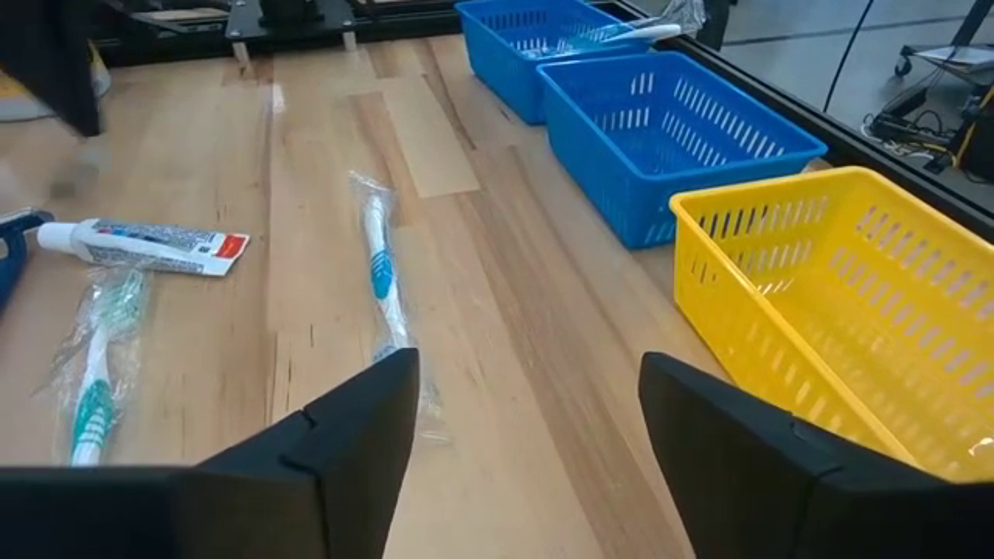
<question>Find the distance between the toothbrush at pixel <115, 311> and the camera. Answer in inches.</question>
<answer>9.8 inches</answer>
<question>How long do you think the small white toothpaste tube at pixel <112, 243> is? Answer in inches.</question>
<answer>4.2 inches</answer>
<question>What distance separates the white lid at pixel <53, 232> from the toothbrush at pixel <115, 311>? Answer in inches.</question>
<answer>2.7 inches</answer>
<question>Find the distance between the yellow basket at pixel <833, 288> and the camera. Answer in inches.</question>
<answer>10.2 inches</answer>
